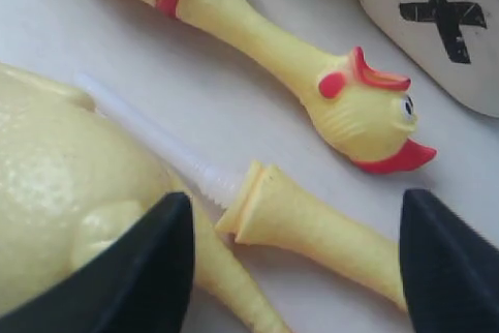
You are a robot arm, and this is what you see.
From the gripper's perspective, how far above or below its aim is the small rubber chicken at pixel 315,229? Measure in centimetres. down: 6.8 cm
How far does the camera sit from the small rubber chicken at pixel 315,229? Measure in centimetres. 23.2 cm
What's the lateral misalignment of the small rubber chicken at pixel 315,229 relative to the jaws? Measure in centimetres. right: 1.0 cm
